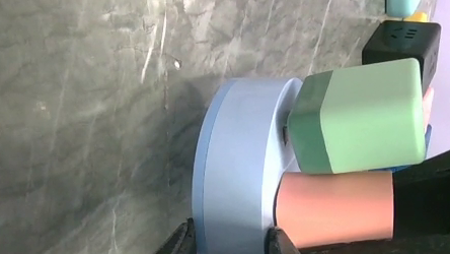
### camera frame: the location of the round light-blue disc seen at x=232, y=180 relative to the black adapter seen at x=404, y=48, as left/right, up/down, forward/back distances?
Left by 15.1 centimeters; down by 12.8 centimeters; back by 22.8 centimeters.

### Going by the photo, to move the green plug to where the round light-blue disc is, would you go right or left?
Left.

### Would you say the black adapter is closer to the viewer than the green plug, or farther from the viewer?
Farther.

